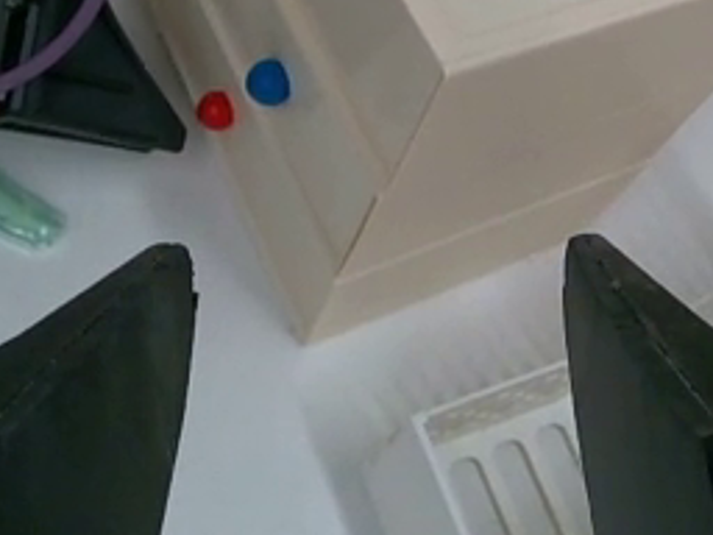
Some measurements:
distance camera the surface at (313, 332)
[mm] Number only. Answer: 509
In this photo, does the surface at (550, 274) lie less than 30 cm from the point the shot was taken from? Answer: no
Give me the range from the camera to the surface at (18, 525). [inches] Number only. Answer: 3.5
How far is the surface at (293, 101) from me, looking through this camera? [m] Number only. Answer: 0.439
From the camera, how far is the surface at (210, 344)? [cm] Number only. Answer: 52.0
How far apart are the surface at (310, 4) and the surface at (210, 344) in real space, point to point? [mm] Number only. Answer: 191
